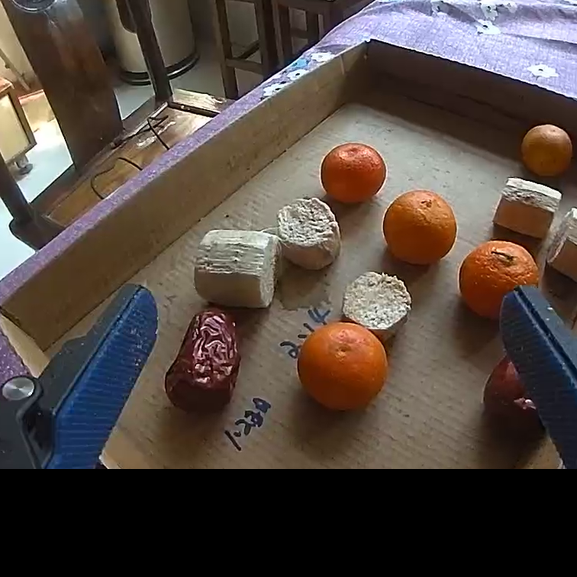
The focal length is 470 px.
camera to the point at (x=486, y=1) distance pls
Approximately 17.6 inches.
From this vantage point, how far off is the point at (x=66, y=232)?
Approximately 10.4 inches.
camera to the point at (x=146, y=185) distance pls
Approximately 8.7 inches.
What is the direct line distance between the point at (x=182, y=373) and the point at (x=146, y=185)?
Approximately 3.7 inches.
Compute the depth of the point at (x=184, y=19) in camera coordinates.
Approximately 72.0 inches.
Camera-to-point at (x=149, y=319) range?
Approximately 4.6 inches.
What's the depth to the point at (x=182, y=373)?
Approximately 6.8 inches.
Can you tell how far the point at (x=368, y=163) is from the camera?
Approximately 9.4 inches.
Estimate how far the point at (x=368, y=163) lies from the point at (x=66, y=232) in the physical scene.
Approximately 7.2 inches.
